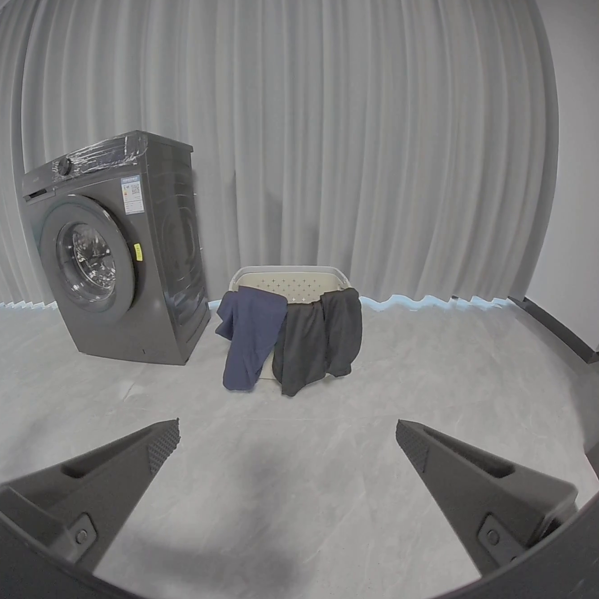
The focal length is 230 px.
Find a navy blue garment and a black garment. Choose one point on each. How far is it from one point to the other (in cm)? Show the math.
Navy blue garment: pixel (252, 314), depth ≈ 66.1 cm
Black garment: pixel (342, 306), depth ≈ 65.7 cm
Difference in the image plane ≈ 25.6 cm
Depth difference = 66.1 - 65.7 = 0.4 cm
Total distance = √(difference in the image plane² + depth difference²) = √(25.6² + 0.4²) = 25.6 cm
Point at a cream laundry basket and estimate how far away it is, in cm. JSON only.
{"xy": [297, 283], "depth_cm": 91.5}
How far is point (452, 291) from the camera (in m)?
1.281
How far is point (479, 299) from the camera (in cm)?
137.8
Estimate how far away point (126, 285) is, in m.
0.672
